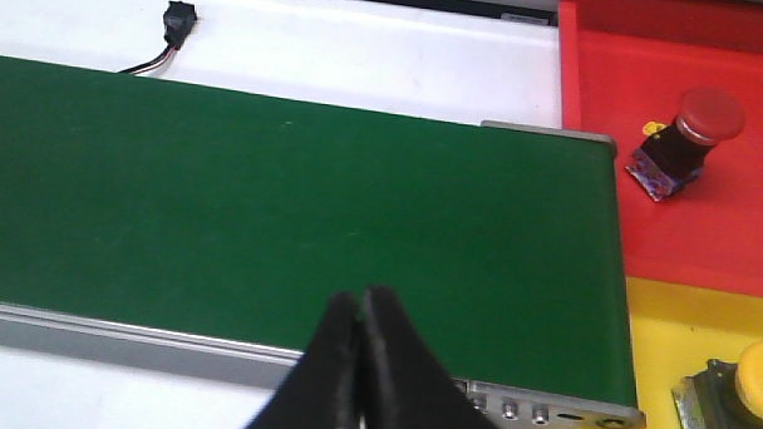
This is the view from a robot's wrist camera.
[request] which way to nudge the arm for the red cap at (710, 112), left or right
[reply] right
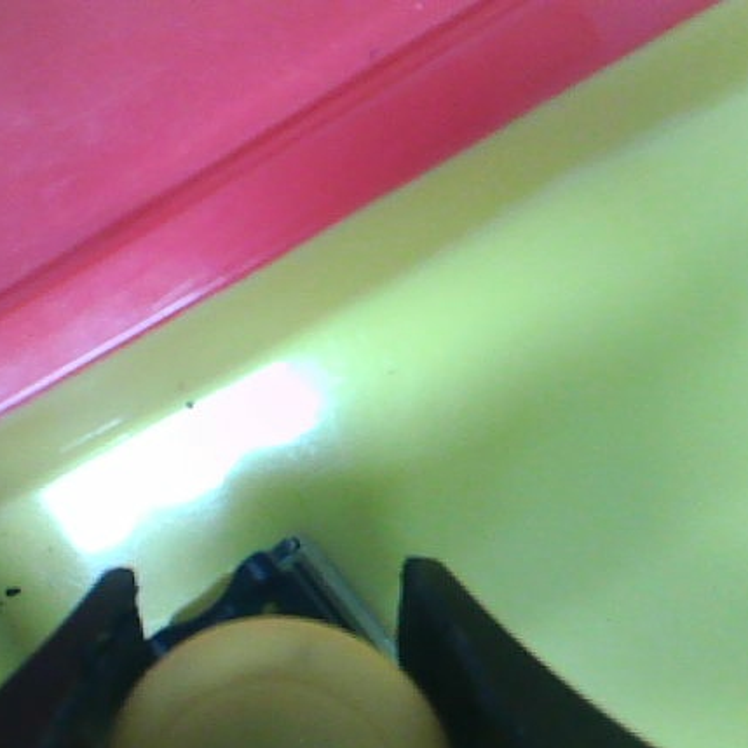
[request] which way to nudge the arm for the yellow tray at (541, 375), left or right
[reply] right
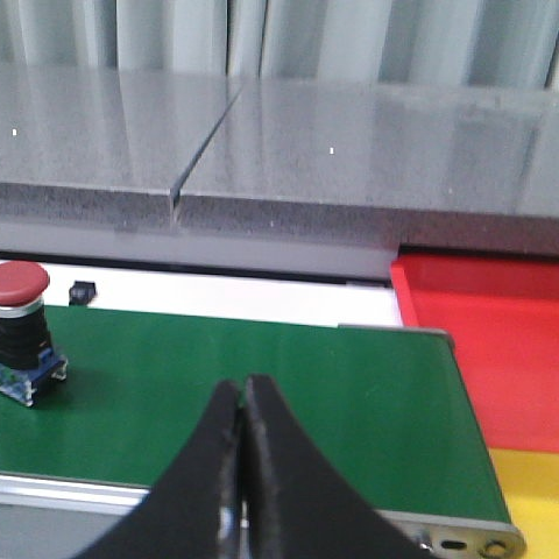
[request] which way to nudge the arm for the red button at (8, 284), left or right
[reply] left
